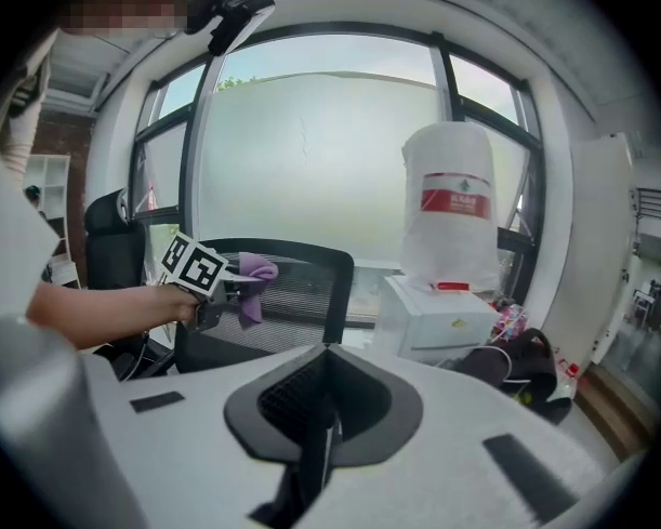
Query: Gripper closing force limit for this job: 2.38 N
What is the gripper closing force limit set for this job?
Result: 2.38 N
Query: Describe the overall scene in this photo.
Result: A person's arm reaches in from the left beside a pale surface, in a room with large dark-framed windows. Office chairs stand in front of the windows, and various items are piled up on the right. The view is rounded and distorted by a wide-angle lens.
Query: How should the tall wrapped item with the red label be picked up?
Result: Support it with both arms around its sides, taking care not to tear the plastic wrapping.
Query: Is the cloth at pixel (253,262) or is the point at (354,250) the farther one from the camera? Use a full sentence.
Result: Between the cloth at pixel (253,262) and the point at (354,250), the one lying at greater depth is the point at (354,250).
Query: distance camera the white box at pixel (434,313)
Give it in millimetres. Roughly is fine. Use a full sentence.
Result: Looking through the camera, the white box at pixel (434,313) is about 353 mm away.
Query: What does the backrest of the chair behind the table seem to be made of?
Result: Black mesh with a dark frame
